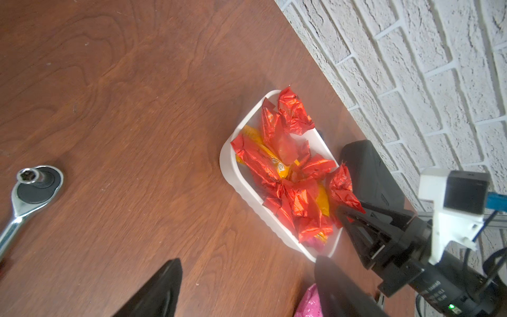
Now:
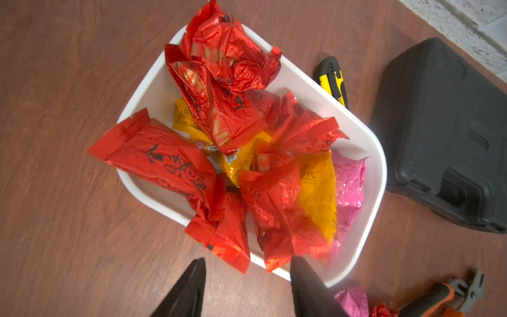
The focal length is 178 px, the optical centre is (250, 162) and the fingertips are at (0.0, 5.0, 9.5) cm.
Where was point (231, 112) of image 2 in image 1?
[287, 143]
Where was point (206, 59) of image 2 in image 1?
[286, 112]
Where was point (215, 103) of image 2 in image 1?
[282, 136]
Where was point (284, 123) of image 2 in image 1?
[305, 157]
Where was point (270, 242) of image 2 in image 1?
[300, 223]
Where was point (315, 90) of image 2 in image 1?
[322, 145]
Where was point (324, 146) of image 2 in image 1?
[323, 176]
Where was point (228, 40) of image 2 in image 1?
[297, 107]
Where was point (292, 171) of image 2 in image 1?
[314, 184]
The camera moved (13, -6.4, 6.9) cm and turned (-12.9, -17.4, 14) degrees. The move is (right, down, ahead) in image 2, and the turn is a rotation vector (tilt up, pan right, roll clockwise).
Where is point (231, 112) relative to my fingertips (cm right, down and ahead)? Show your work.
Same point in image 1: (287, 143)
Lens distortion: small
With the camera's turn undone = (287, 143) rotated by (12.9, 17.4, -14) degrees = (341, 78)
Disparity in x = 341 − 231 = 110 px
Pixels from centre = 341 − 250 = 91 px
Depth = (focal length × move right − pixels from centre × move ahead) / disparity = (178 × 13 − 91 × 6.9) / 110 = (2314 − 627.9) / 110 = 1686.1 / 110 = 15.3 cm
Right of the camera ≈ -1.6 cm
Down from the camera ≈ -4.1 cm
Offset = (right, down, depth) − fingertips = (-1.6, -4.1, 15.3) − (0.0, 5.0, 9.5) = (-1.6, -9.1, 5.8) cm
Between the fingers? no
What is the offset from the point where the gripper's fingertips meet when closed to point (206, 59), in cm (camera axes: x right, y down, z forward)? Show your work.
Same point in image 1: (286, 112)
Lens distortion: small
With the camera's turn undone = (286, 112) rotated by (12.9, 17.4, -14) degrees = (333, 39)
Disparity in x = 333 − 206 = 127 px
Pixels from centre = 333 − 250 = 83 px
Depth = (focal length × move right − pixels from centre × move ahead) / disparity = (178 × 13 − 83 × 6.9) / 127 = (2314 − 572.7) / 127 = 1741.3 / 127 = 13.7 cm
Right of the camera ≈ -3.4 cm
Down from the camera ≈ -7.5 cm
Offset = (right, down, depth) − fingertips = (-3.4, -7.5, 13.7) − (0.0, 5.0, 9.5) = (-3.4, -12.5, 4.2) cm
Between the fingers? no
